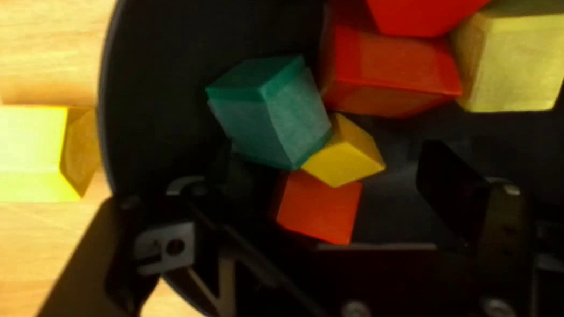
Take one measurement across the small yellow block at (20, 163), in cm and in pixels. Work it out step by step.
Real span: about 3.8 cm
Edge pixels: (20, 201), (22, 106)
Span in the image = sqrt((22 - 20)^2 + (201 - 106)^2) = 95 px
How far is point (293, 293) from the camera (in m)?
0.073
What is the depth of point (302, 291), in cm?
7.2
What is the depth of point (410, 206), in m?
0.166
